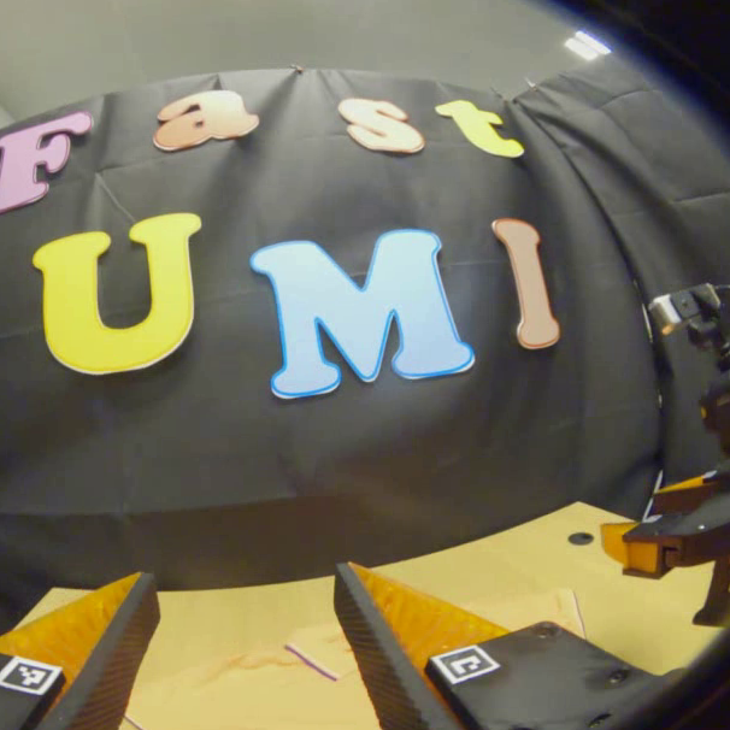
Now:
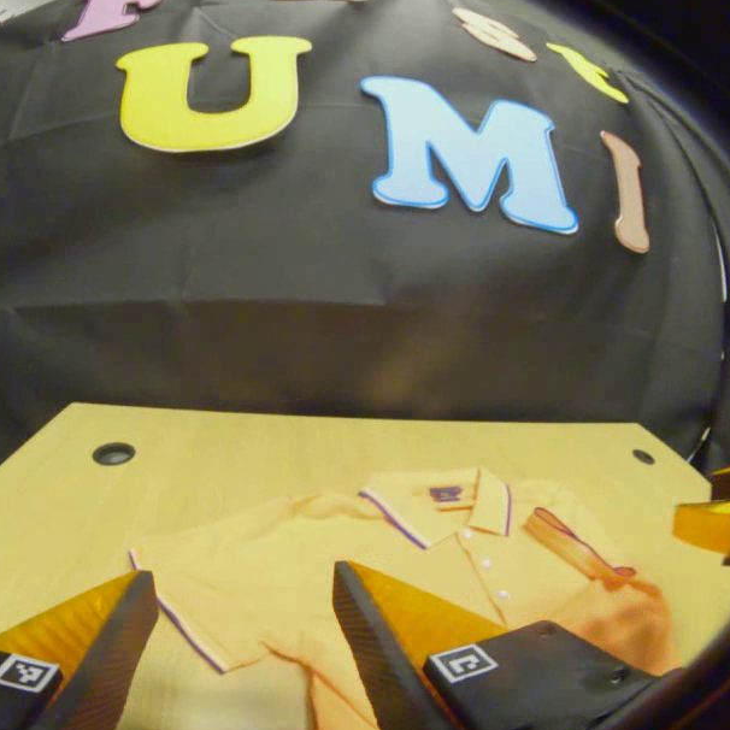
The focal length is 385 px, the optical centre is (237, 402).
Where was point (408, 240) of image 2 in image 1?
[310, 429]
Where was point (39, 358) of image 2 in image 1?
[21, 548]
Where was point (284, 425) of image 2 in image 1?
[229, 598]
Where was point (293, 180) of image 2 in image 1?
[202, 387]
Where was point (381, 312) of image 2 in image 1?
[293, 494]
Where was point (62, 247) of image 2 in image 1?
[22, 460]
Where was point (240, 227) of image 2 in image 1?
[161, 441]
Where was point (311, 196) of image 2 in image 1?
[214, 406]
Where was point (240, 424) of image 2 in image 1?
[192, 601]
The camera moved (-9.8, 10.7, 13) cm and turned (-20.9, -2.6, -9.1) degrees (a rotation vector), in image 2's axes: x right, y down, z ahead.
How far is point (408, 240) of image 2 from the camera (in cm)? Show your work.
In image 1: (310, 429)
Lens distortion: too large to triangulate
Depth by eye ~ 47.4 cm
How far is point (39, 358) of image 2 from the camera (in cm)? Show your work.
In image 1: (21, 548)
Lens distortion: too large to triangulate
Depth by eye ~ 64.9 cm
